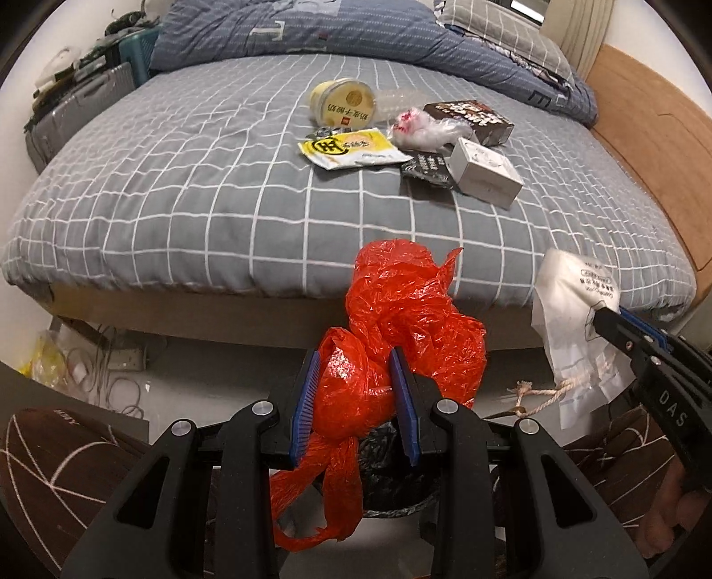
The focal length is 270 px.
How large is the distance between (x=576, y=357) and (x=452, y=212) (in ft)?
0.596

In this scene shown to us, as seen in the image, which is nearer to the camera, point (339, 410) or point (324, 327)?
point (339, 410)

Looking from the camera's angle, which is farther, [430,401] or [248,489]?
[430,401]

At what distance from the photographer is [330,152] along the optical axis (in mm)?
271

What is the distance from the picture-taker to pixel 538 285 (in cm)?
14.7

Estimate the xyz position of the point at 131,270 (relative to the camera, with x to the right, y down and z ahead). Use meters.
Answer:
(-0.242, -0.024, 0.226)

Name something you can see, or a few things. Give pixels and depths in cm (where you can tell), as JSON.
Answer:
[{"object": "black wrapper", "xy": [425, 169], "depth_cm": 27.2}, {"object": "wooden headboard", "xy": [659, 146]}, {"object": "clear wrapper", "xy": [418, 129]}, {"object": "dark box", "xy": [470, 118], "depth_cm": 31.7}, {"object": "yellow tub", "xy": [344, 101], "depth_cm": 28.2}, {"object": "yellow packet", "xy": [352, 148], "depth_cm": 28.3}]

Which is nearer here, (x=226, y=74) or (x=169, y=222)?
(x=169, y=222)

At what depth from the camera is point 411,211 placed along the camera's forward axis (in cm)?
24.6

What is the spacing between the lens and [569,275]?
135 mm

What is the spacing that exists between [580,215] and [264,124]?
0.499m

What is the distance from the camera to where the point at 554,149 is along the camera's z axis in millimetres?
449

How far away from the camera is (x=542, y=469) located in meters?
0.045

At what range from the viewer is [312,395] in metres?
0.092

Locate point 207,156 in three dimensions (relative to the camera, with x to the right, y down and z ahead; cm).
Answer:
(-17.4, -16.2, 26.4)

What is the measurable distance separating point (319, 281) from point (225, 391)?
21.42 inches

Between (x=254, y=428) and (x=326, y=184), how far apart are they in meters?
0.233

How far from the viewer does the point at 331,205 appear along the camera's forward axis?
0.240 metres
